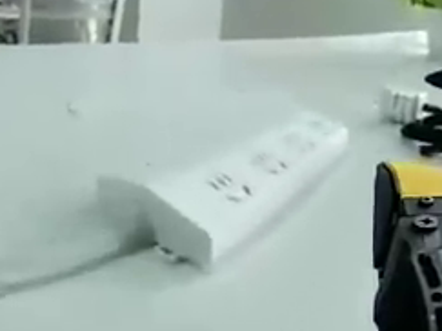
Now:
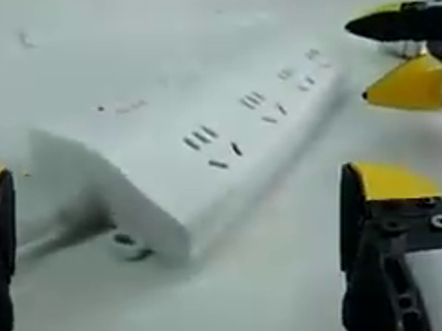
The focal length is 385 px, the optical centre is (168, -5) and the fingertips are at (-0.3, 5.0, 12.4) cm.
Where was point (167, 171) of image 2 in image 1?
[198, 201]
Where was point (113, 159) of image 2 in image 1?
[157, 191]
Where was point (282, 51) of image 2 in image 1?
[294, 121]
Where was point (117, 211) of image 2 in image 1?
[160, 229]
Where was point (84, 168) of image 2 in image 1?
[136, 198]
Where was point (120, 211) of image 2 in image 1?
[163, 229]
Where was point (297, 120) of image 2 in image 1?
[297, 173]
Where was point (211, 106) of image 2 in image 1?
[230, 161]
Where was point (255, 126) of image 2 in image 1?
[262, 175]
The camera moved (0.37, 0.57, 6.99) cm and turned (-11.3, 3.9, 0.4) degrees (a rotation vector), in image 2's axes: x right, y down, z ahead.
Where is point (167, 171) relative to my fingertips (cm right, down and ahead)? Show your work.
Match in image 1: (198, 201)
Lens distortion: too large to triangulate
Depth ≈ 13.4 cm
Right of the camera ≈ 0.0 cm
Down from the camera ≈ 6.6 cm
From the fingertips = (right, down, depth) - fingertips = (0.0, 6.6, 13.4) - (-0.3, 5.0, 12.4) = (0.3, 1.6, 1.0) cm
Between the fingers? maybe
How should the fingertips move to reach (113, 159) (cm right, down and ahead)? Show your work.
Match in image 1: (157, 191)
Lens distortion: too large to triangulate
Depth ≈ 13.5 cm
Right of the camera ≈ -2.1 cm
Down from the camera ≈ 6.2 cm
From the fingertips = (right, down, depth) - fingertips = (-2.1, 6.2, 13.5) - (-0.3, 5.0, 12.4) = (-1.8, 1.2, 1.1) cm
Between the fingers? maybe
